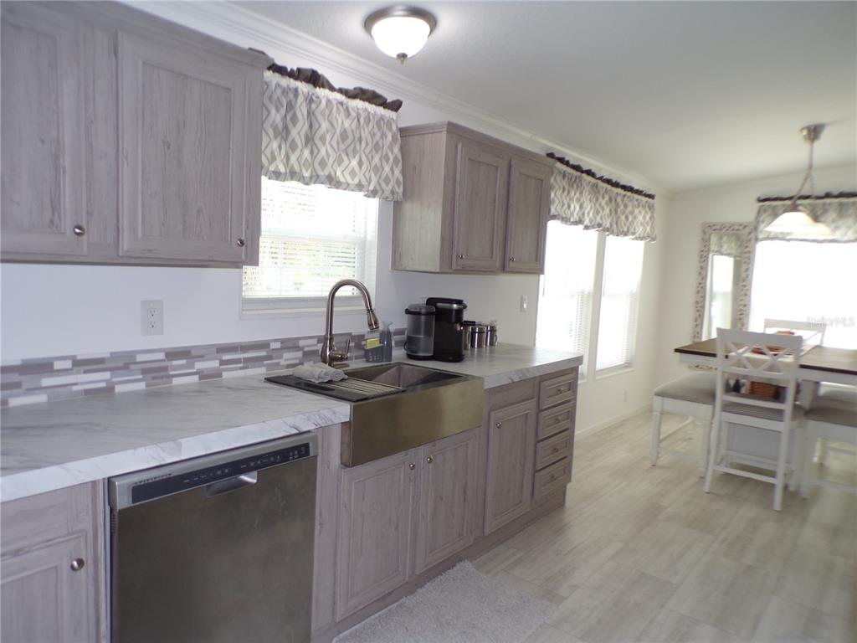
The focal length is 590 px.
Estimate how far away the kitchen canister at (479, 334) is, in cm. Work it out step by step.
Edge pixels: (478, 323), (478, 348)
Physical size ≈ 15.3 cm
Size in pixels = 348 - 323 = 25 px
Depth = focal length × physical size / size in pixels = 590 × 15.3 / 25 = 361.1 cm
